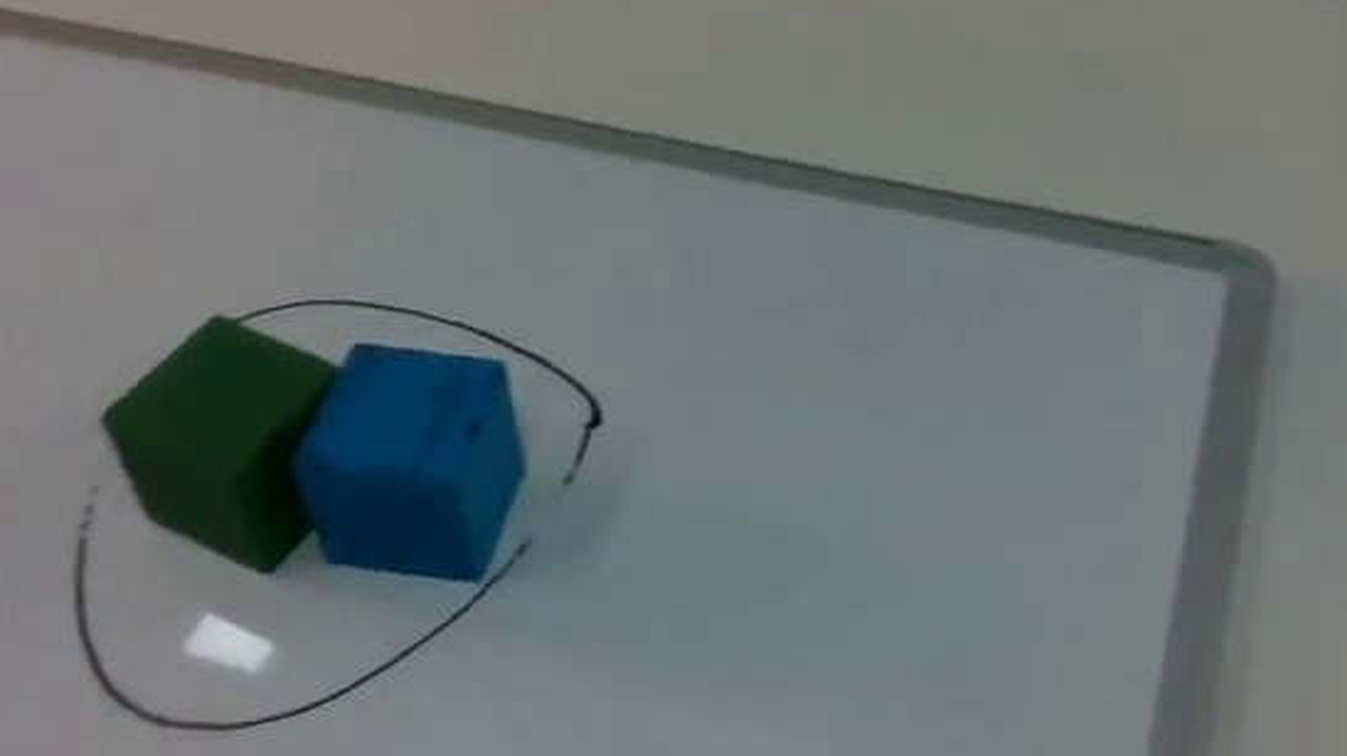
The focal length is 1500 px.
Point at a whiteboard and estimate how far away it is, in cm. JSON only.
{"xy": [877, 570], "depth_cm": 46.3}
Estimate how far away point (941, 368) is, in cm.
52.0
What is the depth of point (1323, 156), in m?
0.598
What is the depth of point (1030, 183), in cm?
58.7
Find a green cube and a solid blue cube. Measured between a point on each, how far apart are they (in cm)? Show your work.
Green cube: at (210, 427), depth ≈ 43.5 cm
Solid blue cube: at (412, 456), depth ≈ 42.6 cm
Gap across the image ≈ 6.1 cm
Depth gap = 43.5 − 42.6 = 0.9 cm
Distance = √(gap across the image² + depth gap²) = √(6.1² + 0.9²) = 6.2 cm
